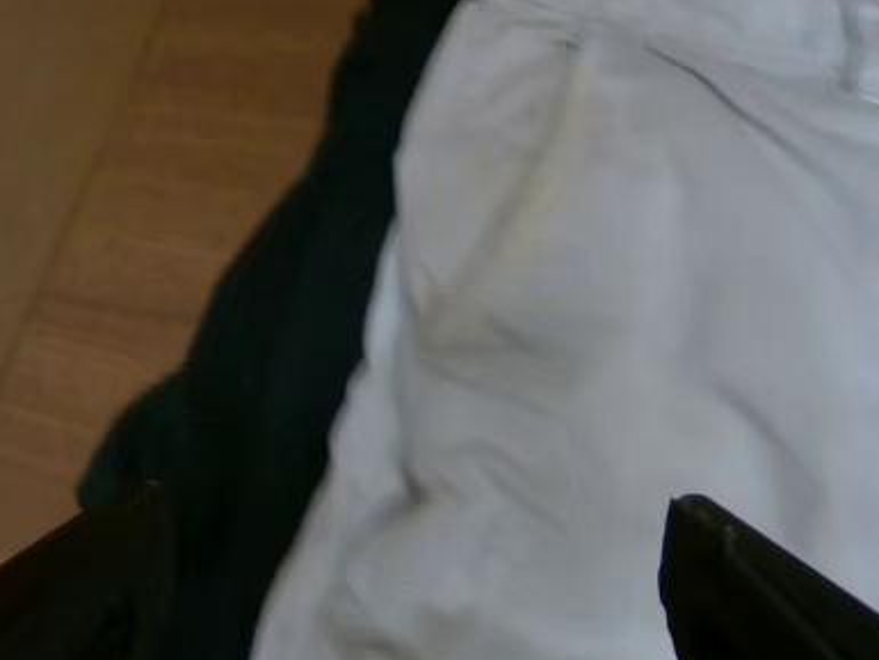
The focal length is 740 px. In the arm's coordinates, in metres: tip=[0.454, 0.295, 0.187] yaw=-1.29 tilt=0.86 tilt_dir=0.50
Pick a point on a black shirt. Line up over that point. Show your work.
Black shirt: pixel (270, 373)
Going straight down, the gripper lands at: (531, 543)
Error right in the image ~ -0.094 m
Error up in the image ~ 0.058 m
Image right, in the arm's axes = (cos(yaw), sin(yaw)) = (cos(-1.29), sin(-1.29)) = (0.277, -0.961)
Image up, in the arm's axes = (-sin(yaw), cos(yaw)) = (0.961, 0.277)
Move = error right * image right + error up * image up = -0.094 * (0.277, -0.961) + 0.058 * (0.961, 0.277) = (0.030, 0.106) m
Target = tip + move = (0.454, 0.295) + (0.030, 0.106) = (0.484, 0.401) m
Length of the move = sqrt(0.030**2 + 0.106**2) = 0.110 m
Lined up before the move (within 0.02 m)? 0.110 >= 0.02, so no
